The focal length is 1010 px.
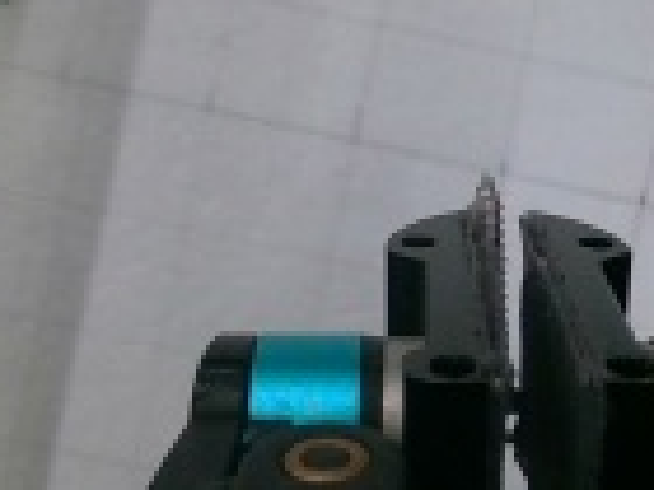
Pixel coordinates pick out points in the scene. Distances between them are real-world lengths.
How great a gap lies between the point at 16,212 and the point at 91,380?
0.095 feet

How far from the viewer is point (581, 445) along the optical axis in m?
0.071

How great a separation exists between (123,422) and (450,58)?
7.8 centimetres

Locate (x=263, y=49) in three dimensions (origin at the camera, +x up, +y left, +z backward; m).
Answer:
(0.031, 0.010, -0.163)

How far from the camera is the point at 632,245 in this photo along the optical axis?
16.0 centimetres

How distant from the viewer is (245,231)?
0.162 m

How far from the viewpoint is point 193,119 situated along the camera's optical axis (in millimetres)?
163

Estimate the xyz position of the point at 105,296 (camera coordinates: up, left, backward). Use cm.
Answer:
(-0.8, 3.5, -16.3)

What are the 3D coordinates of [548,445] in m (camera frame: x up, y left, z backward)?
(-0.016, -0.018, -0.079)

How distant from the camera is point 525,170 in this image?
161 millimetres

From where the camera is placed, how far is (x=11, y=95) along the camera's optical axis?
0.164 metres

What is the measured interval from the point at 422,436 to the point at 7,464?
4.31 inches

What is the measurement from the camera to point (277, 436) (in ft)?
0.226

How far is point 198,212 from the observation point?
163mm

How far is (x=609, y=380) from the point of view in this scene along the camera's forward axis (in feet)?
0.228

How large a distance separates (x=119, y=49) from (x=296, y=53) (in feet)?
0.092
